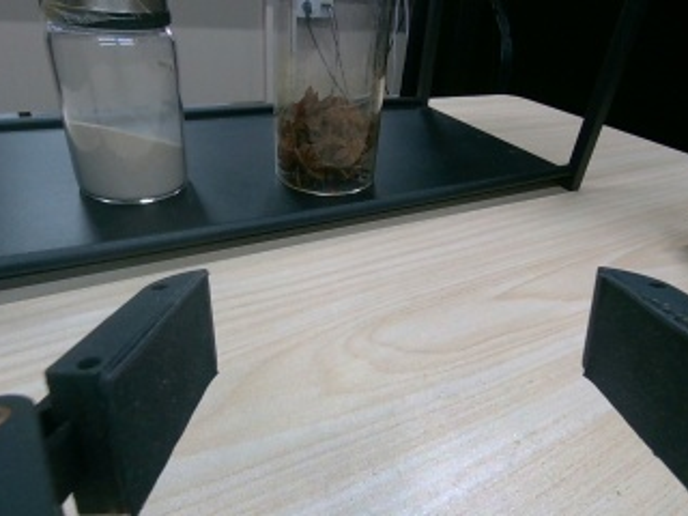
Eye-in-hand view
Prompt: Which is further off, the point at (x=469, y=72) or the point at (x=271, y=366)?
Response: point at (x=469, y=72)

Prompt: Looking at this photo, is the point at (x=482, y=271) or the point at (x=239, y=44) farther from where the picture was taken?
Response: point at (x=239, y=44)

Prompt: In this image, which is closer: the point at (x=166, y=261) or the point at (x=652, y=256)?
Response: point at (x=166, y=261)

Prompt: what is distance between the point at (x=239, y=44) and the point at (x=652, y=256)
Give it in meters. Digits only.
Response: 1.506

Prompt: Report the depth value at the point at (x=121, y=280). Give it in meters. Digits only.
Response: 0.212

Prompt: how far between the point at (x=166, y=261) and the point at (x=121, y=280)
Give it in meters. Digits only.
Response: 0.022

